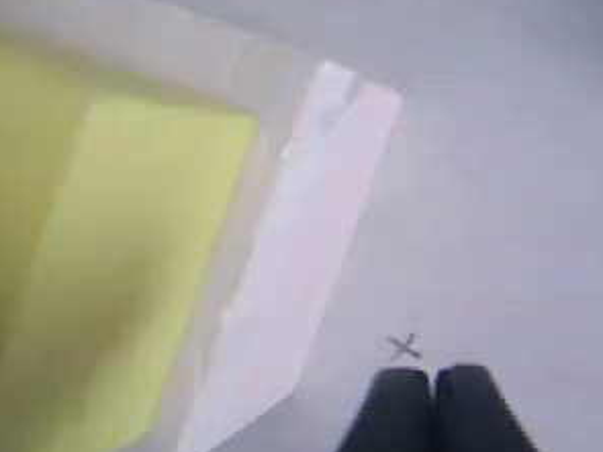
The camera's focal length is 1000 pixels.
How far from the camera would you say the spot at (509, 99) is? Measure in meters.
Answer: 0.244 meters
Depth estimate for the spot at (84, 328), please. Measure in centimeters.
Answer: 14.4 centimeters
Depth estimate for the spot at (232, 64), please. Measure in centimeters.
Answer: 18.0 centimeters
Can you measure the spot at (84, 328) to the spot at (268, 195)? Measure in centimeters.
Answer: 4.6 centimeters
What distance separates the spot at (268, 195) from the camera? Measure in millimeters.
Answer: 179 millimeters
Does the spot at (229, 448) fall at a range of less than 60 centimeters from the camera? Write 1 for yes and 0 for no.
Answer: 1
